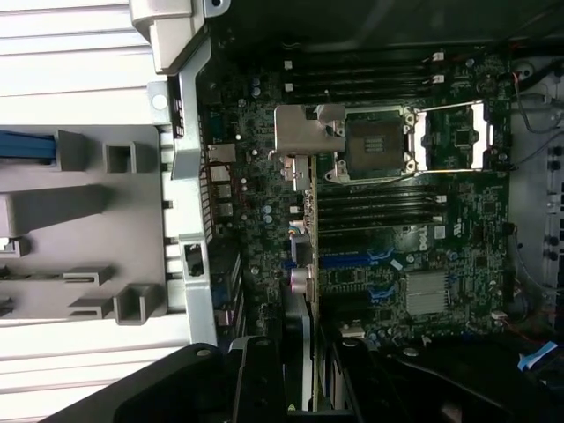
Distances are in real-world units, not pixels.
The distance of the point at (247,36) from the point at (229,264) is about 18.7 cm.
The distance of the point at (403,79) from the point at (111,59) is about 29.2 cm.
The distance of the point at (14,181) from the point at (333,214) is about 33.2 cm.
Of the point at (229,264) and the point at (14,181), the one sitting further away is the point at (14,181).
